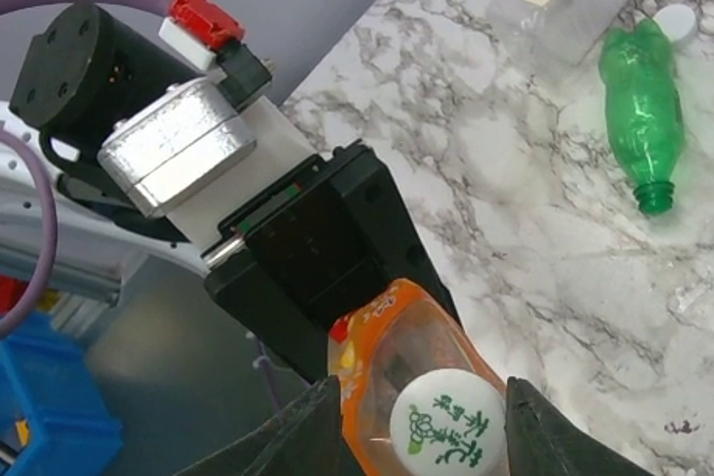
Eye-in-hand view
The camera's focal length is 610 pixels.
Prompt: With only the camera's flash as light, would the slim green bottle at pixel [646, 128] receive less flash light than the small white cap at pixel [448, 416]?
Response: Yes.

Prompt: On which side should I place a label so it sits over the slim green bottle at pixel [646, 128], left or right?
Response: Right.

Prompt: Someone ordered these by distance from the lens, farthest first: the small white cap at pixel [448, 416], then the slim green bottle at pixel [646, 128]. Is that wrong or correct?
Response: Wrong.

